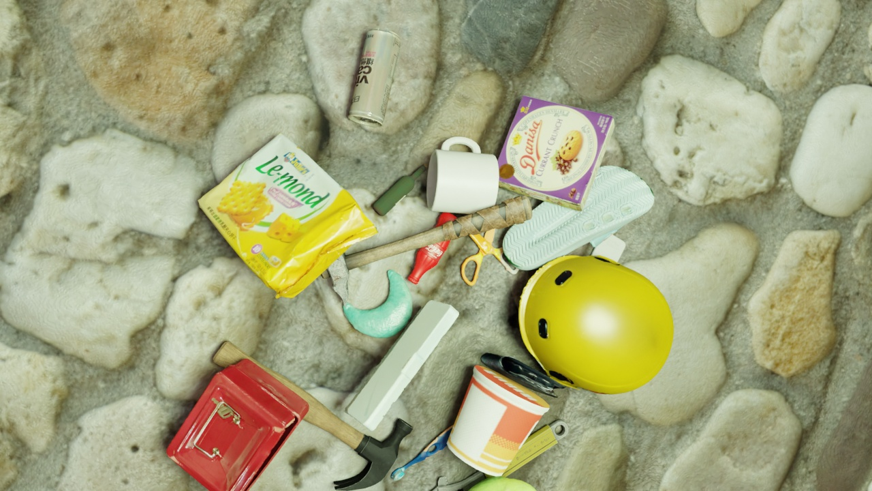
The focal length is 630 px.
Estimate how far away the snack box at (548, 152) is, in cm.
95.1
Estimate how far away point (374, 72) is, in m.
0.904
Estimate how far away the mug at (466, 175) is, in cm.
94.0
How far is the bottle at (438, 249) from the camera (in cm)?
95.4
